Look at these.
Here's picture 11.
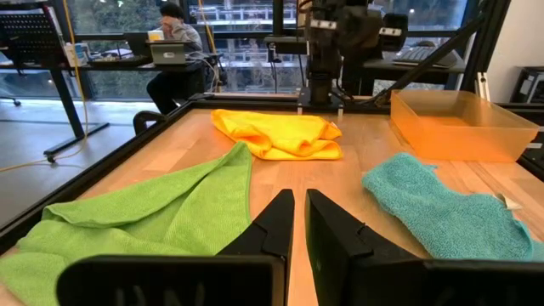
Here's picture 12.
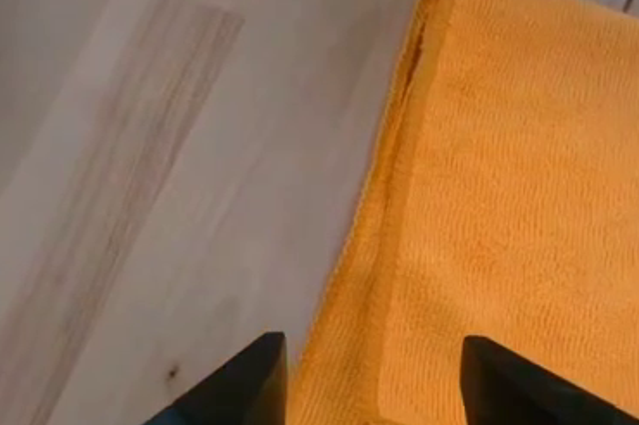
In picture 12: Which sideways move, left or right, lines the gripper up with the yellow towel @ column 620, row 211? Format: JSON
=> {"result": "right"}
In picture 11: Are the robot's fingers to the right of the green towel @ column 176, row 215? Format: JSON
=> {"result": true}
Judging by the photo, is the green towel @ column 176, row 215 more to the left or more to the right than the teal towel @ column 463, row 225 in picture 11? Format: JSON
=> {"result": "left"}
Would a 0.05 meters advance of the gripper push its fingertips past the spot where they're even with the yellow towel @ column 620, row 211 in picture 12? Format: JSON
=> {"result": false}
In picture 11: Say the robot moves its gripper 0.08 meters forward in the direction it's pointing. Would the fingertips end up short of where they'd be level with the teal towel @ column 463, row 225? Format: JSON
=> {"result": true}
